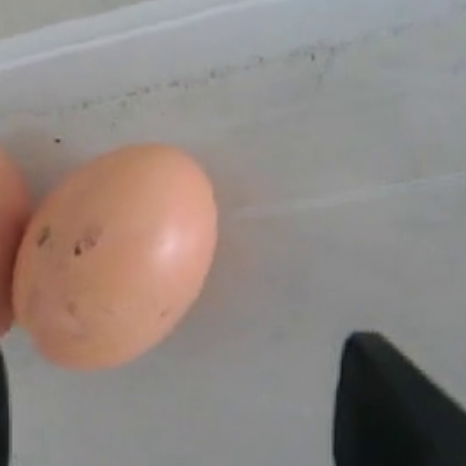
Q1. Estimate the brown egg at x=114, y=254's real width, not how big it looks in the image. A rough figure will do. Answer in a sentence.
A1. From the image, the width of the brown egg at x=114, y=254 is estimated at 52mm.

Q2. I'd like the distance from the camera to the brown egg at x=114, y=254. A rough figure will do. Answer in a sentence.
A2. The estimated depth of the brown egg at x=114, y=254 from the camera is 179mm.

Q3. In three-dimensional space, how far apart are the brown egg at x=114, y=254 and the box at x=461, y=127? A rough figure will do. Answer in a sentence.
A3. A straight line from the brown egg at x=114, y=254 to the box at x=461, y=127 would be 86mm long.

